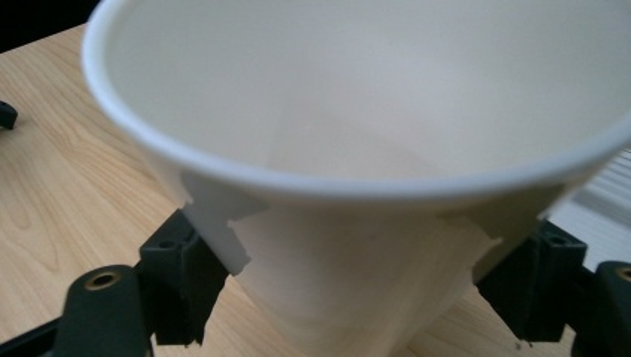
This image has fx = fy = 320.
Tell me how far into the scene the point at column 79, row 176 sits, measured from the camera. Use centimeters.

approximately 25.7cm

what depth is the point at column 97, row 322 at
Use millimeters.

approximately 53mm

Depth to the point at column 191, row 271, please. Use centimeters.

approximately 7.0cm

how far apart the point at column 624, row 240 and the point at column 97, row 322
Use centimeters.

approximately 27.4cm

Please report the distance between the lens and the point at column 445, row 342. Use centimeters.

approximately 17.9cm

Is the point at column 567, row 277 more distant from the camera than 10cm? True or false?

false

